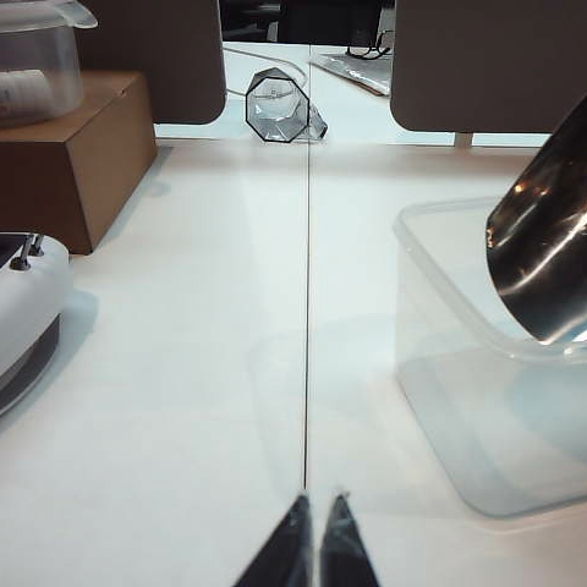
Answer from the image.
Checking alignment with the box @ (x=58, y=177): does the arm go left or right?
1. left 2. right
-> 1
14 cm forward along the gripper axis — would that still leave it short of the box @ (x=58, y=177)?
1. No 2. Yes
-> 2
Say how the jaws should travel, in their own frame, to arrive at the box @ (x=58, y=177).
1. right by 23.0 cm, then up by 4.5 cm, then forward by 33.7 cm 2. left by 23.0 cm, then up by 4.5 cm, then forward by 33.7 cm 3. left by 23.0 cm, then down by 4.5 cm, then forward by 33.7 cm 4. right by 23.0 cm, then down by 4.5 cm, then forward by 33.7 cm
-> 3
